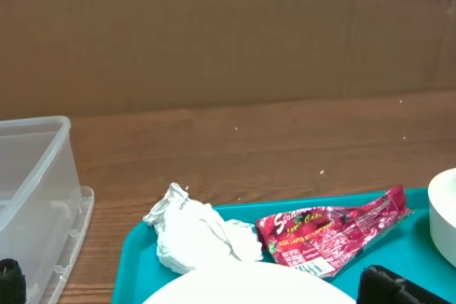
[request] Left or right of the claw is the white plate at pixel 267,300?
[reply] Right
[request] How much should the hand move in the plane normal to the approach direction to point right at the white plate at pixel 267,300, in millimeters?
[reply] Right: 55 mm, down: 135 mm
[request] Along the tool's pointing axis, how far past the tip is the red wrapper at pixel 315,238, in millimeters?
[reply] 170 mm
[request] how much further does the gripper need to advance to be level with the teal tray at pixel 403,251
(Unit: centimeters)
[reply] 16.2 cm
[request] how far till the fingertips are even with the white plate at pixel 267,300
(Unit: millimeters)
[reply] 112 mm
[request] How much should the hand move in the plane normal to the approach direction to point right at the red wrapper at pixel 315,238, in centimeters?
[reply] Right: 10.6 cm, down: 12.6 cm
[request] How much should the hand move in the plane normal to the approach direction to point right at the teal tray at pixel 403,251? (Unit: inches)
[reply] Right: 7.2 in, down: 5.3 in
